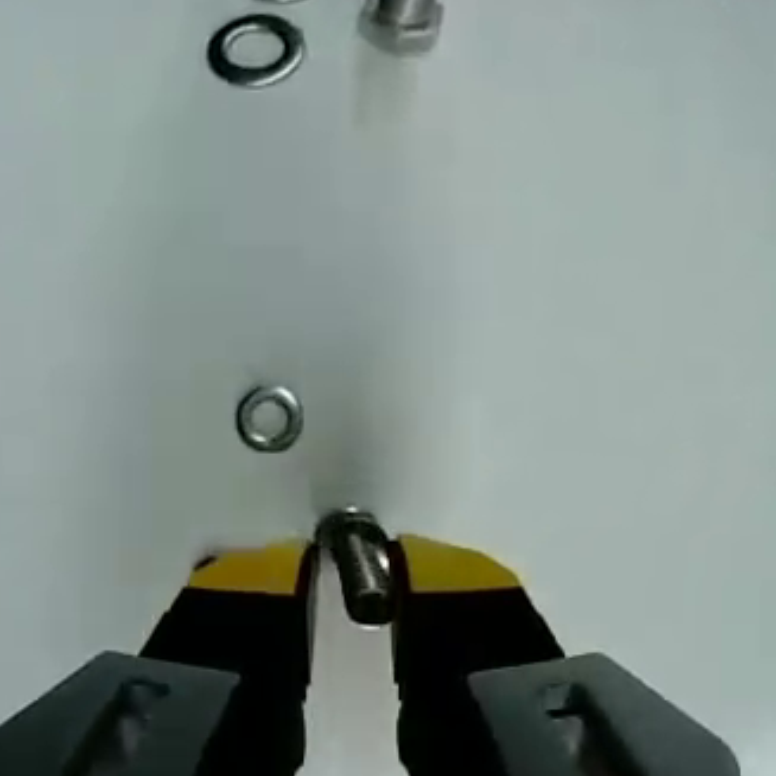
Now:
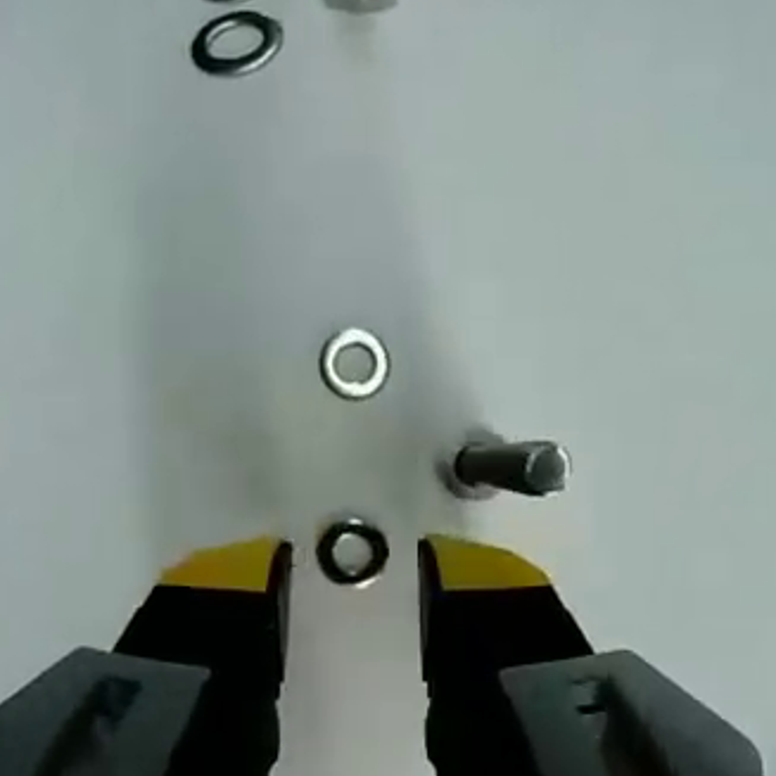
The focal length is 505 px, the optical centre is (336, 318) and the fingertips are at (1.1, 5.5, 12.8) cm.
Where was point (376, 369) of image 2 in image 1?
[289, 428]
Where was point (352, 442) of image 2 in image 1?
[251, 487]
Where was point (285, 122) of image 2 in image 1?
[283, 148]
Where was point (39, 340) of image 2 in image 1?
out of view
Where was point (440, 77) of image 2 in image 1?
[450, 145]
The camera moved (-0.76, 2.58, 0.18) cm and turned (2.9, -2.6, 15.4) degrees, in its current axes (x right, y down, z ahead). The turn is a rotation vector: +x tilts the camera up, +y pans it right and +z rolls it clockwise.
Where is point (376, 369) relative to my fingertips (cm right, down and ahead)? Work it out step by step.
Same point in image 1: (289, 428)
Lens distortion: small
Corrected for the turn = (289, 428) rotated by (-2.9, 2.6, -15.4) degrees = (346, 460)
Shift in y = 460 - 369 = 91 px
Pixels from centre = 460 - 318 = 142 px
Depth = (focal length * move down - pixels from centre * move ahead) / shift = (505 * 2.58 - 142 * 0.18) / 91 = (1302.9 - 25.56) / 91 = 1277.34 / 91 = 14.0 cm
Right of the camera = (x - centre x) * depth / focal length = (376 - 336) * 14.0 / 505 = 1.1 cm
Down from the camera = (y - centre y) * depth / focal length = (369 - 318) * 14.0 / 505 = 1.4 cm
From the fingertips = (right, down, depth) - fingertips = (1.1, 1.4, 14.0) - (1.1, 5.5, 12.8) = (0.0, -4.1, 1.2) cm
Is that point where the fingertips would close? no
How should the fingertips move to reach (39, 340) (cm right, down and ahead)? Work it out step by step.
Same point in image 1: out of view, so can't triangulate
Depth by eye ~ 14.5 cm
Right of the camera ~ -9.8 cm
Down from the camera ~ 0.7 cm
From the fingertips = (right, down, depth) - fingertips = (-9.8, 0.7, 14.5) - (1.1, 5.5, 12.8) = (-10.9, -4.8, 1.7) cm
Is that point where the fingertips would close? no
